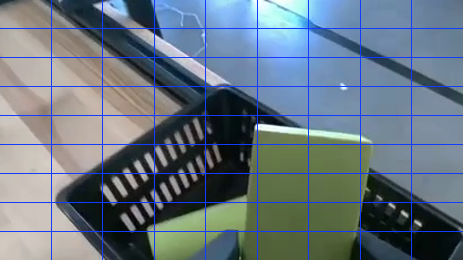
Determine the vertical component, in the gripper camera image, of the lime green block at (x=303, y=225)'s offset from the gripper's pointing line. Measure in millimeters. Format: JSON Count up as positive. {"up_mm": 11}
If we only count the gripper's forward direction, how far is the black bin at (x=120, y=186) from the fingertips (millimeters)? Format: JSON {"answer_mm": 90}
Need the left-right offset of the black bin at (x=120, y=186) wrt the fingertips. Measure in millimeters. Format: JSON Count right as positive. {"right_mm": -88}
